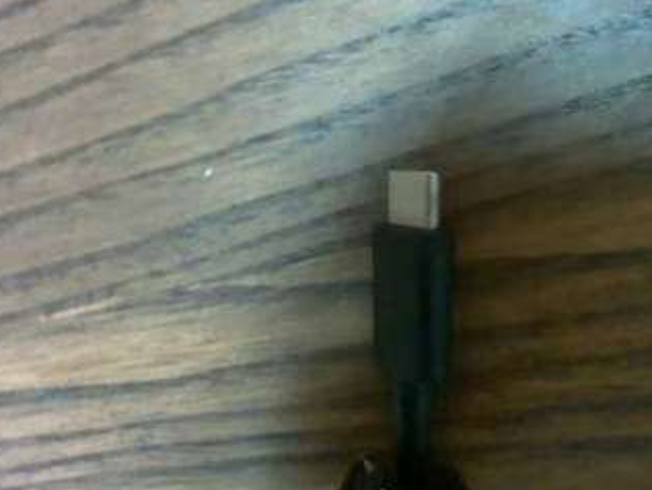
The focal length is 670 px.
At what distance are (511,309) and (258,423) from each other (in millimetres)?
42

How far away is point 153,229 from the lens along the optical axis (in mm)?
104

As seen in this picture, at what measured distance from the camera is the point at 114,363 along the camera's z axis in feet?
0.357

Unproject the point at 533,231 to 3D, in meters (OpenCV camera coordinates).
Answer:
(0.028, -0.002, 0.087)

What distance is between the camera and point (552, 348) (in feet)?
0.289

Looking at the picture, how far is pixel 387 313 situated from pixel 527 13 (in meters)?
0.043

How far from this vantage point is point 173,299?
0.104m

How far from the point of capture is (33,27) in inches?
4.16

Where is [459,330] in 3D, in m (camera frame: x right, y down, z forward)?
(0.019, 0.012, 0.092)

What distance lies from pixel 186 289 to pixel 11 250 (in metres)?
0.030

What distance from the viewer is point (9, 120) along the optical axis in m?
0.109

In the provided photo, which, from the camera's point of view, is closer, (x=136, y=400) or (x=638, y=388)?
(x=638, y=388)

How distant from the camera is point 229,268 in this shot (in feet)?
0.331

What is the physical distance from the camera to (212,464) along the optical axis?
106 mm

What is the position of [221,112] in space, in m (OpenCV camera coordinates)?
(-0.014, -0.019, 0.098)

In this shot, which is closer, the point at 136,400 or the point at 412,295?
the point at 412,295

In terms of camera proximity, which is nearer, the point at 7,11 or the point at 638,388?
the point at 638,388

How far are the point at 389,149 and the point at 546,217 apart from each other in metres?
0.023

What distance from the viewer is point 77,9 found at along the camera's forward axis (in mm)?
103

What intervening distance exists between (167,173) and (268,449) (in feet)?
0.143

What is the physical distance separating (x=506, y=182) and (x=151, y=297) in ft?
0.183
